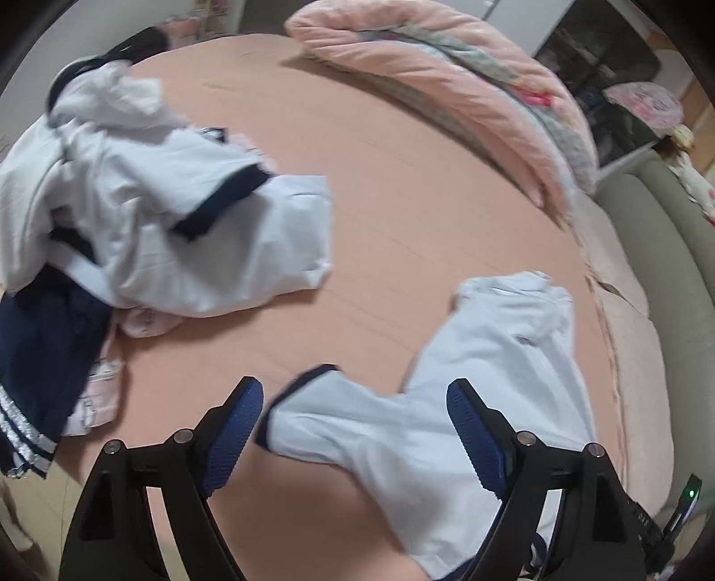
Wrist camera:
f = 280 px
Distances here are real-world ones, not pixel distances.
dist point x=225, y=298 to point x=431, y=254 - 24.4 cm.
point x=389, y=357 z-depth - 24.4 cm.
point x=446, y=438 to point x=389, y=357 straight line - 8.9 cm.
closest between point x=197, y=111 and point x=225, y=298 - Point x=225, y=298.
